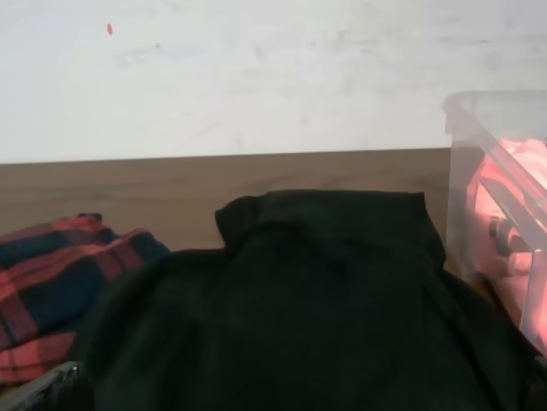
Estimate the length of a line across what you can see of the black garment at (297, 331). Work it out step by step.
Actual span ≈ 25.7 cm
Edges: (80, 331), (517, 331)
Span in pixels = 517 - 80 = 437 px
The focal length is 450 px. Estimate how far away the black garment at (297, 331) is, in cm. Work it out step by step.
Depth = focal length × actual span / span in pixels = 450 × 25.7 / 437 = 26.5 cm
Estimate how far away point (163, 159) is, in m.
0.61
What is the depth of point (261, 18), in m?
0.52
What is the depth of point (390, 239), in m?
0.35
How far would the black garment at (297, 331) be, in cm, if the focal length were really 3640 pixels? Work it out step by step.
Depth = focal length × actual span / span in pixels = 3640 × 25.7 / 437 = 214.1 cm
